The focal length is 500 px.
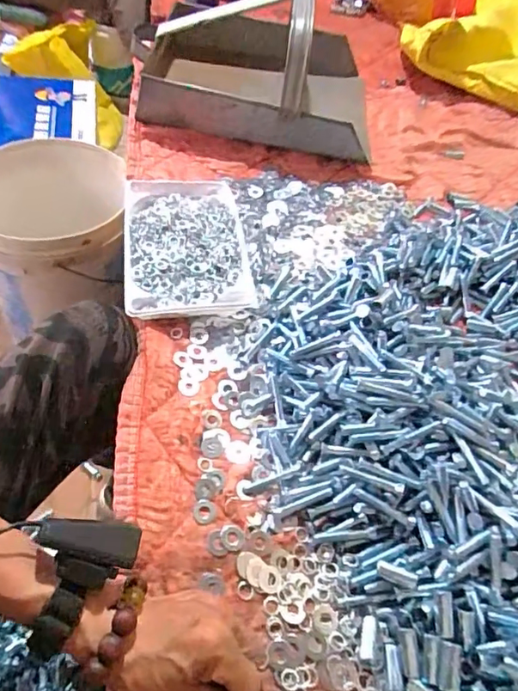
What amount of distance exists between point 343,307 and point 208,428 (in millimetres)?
205

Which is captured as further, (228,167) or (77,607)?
(228,167)

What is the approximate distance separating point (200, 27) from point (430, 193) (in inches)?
17.84

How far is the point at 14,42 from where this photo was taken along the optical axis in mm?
1253

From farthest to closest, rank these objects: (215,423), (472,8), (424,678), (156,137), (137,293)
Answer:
1. (472,8)
2. (156,137)
3. (137,293)
4. (215,423)
5. (424,678)

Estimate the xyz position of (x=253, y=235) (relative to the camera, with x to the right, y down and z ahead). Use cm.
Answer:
(-0.8, -15.0, 67.5)

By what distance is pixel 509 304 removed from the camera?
671mm

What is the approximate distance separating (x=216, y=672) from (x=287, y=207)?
559 mm

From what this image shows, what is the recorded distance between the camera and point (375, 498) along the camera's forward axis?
472mm

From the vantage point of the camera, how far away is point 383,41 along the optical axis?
1059mm

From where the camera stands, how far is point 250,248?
25.81 inches

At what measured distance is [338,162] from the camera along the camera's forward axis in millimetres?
811

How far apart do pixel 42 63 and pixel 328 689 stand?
1443mm

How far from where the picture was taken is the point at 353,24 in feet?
3.508

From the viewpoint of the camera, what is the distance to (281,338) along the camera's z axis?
578 mm

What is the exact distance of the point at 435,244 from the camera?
675mm

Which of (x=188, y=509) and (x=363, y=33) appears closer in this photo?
(x=188, y=509)

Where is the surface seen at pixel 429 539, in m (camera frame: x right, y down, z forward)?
(0.144, 0.164, 0.453)

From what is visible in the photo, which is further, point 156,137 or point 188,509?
point 156,137

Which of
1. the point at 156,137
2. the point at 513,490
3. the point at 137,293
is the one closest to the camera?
the point at 513,490

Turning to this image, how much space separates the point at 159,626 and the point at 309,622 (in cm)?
14.3

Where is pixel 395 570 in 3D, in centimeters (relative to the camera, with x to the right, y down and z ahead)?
(11.3, 18.9, 44.7)

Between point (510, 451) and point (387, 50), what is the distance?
89.1 cm
